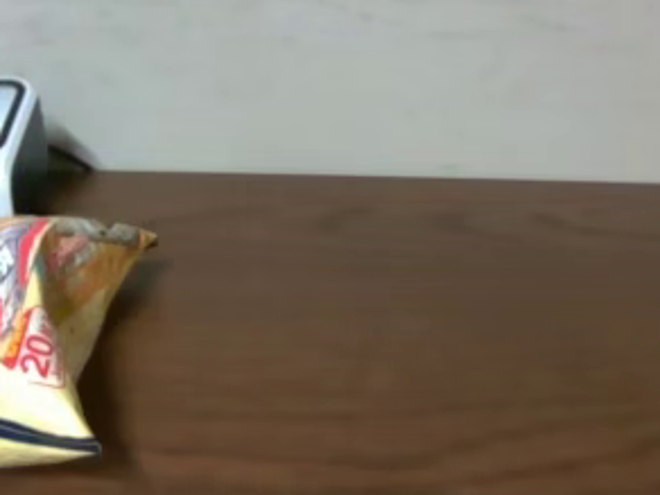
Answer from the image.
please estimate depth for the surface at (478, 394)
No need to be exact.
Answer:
Somewhere near 37 centimeters.
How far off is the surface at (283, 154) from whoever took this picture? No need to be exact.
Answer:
The depth is 62 centimeters.
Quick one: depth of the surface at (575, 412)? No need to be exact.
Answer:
36 centimeters from the camera.
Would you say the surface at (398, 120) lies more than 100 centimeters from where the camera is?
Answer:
Nope
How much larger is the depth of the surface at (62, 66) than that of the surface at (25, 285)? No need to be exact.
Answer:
25 centimeters more distance.
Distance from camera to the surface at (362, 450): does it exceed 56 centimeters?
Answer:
Nope
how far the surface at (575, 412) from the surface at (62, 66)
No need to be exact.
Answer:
Roughly 46 centimeters.
